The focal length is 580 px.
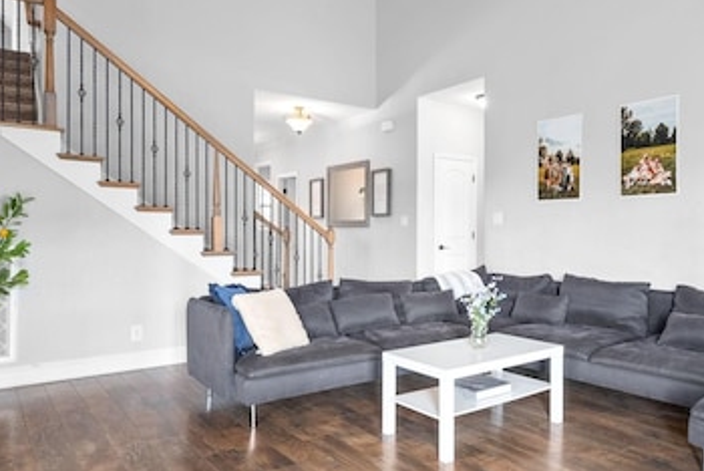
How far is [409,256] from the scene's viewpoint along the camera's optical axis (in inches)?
281

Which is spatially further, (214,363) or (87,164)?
(87,164)

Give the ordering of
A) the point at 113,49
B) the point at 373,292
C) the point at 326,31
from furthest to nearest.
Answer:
the point at 326,31 > the point at 113,49 > the point at 373,292

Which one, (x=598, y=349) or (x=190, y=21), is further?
(x=190, y=21)

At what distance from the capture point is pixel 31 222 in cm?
503

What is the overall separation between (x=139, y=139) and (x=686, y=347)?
5360 millimetres

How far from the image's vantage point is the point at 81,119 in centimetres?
588

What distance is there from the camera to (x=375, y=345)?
4128 millimetres

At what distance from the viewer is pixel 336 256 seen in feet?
28.5

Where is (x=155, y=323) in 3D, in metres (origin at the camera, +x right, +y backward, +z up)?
(-1.64, -5.52, -0.76)

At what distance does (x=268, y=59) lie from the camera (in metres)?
6.98

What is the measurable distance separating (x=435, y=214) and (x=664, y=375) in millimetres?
4014

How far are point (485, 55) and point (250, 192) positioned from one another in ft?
9.75

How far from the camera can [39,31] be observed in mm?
6517

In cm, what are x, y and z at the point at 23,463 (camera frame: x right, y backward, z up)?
(-163, -339, -117)

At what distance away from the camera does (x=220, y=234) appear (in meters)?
5.64

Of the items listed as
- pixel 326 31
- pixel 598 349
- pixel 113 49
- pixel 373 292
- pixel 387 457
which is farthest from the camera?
pixel 326 31

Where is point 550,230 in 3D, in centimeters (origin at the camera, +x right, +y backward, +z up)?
(191, -534, 5)

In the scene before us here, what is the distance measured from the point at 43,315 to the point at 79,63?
8.05ft

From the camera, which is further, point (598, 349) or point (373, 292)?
point (373, 292)

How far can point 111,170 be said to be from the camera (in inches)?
247

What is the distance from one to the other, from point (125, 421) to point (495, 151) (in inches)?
158

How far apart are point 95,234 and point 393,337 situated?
8.71ft
